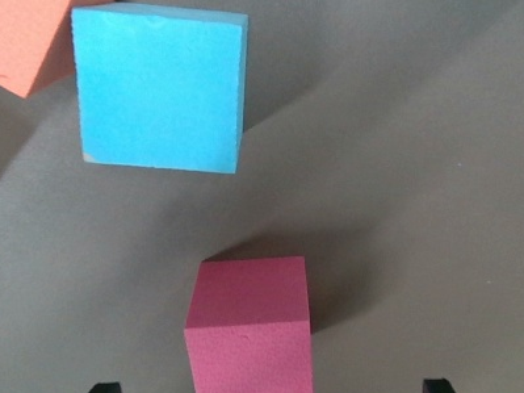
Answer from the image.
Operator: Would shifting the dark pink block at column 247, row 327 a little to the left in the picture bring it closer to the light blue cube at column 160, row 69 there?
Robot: yes
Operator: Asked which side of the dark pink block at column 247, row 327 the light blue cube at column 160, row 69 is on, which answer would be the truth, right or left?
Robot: left
